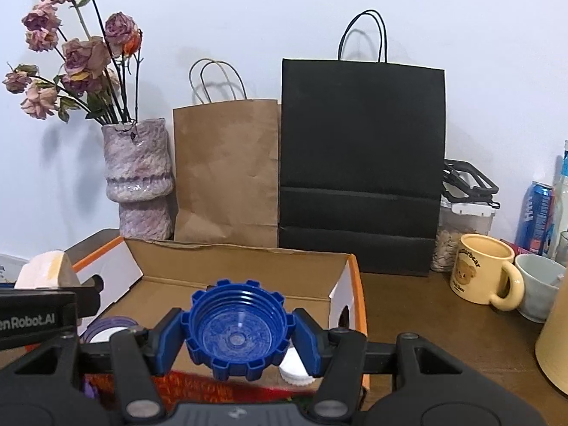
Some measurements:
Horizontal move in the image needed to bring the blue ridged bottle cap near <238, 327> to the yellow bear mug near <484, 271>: right.
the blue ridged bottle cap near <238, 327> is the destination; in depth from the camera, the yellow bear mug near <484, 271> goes closer
